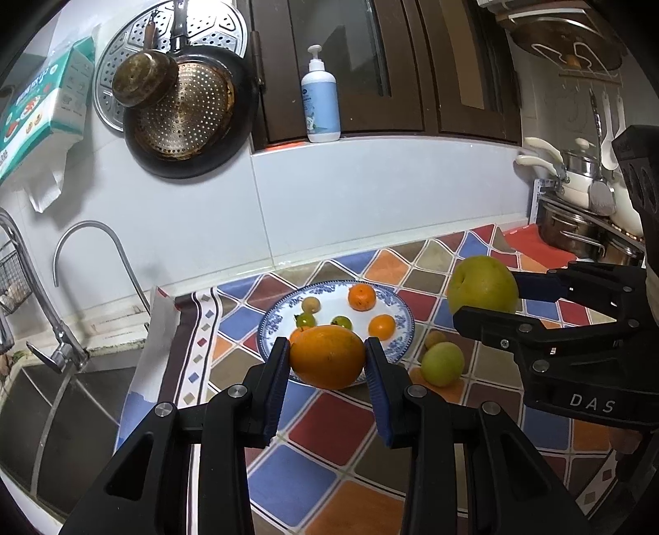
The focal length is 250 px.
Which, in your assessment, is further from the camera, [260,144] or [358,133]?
[358,133]

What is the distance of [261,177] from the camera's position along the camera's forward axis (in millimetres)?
381

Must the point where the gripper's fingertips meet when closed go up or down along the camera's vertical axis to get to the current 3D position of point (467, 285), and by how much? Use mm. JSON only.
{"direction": "up", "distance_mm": 31}

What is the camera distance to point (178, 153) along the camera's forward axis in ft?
0.955

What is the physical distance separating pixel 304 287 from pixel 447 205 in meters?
0.353

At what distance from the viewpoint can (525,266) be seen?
1.376 ft

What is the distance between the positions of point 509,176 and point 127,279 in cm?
92.2

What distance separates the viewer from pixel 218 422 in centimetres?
5.9

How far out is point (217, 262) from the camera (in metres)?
0.429

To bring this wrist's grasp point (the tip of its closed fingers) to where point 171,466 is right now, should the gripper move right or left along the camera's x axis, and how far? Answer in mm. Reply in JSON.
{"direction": "left", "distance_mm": 41}

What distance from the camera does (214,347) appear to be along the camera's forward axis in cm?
34.8

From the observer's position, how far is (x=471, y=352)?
278mm

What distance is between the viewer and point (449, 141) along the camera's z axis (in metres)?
0.421

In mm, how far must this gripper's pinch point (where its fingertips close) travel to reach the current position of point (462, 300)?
84

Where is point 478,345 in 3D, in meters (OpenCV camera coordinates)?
(0.203, 0.088, 0.285)

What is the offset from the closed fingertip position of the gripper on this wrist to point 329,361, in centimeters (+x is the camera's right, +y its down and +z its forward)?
(0.1, 0.0, -2.7)

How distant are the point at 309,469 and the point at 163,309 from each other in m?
0.338

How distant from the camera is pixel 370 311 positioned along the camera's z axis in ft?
1.238

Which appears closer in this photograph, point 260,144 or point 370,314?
point 370,314

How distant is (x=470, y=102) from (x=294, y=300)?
2.102ft

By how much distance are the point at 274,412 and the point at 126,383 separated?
1.382 ft

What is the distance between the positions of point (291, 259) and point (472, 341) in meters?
0.333

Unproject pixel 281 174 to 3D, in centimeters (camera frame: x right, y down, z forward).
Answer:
(-7.3, -17.3, 38.7)

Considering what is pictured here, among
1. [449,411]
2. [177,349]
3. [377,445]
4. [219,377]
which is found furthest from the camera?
[177,349]

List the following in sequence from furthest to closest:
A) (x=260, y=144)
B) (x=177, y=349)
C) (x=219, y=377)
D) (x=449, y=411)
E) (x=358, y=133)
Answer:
(x=358, y=133), (x=260, y=144), (x=177, y=349), (x=219, y=377), (x=449, y=411)

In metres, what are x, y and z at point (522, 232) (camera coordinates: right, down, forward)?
(0.539, -0.129, 0.532)
